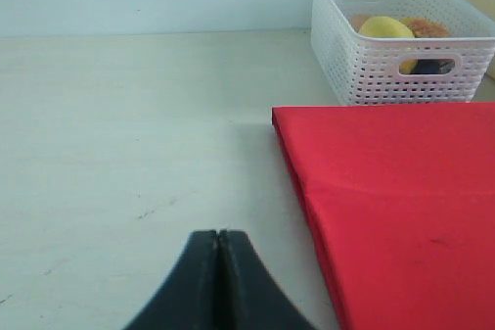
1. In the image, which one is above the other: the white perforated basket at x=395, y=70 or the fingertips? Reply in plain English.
In the image, the white perforated basket at x=395, y=70 is above the fingertips.
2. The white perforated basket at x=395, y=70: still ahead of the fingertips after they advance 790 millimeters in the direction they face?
no
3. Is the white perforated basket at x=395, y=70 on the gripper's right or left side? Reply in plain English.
right
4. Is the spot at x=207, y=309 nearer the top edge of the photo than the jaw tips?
No.
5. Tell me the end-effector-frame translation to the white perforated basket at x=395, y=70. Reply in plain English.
Move 169 millimeters to the right, 32 millimeters down and 356 millimeters forward.
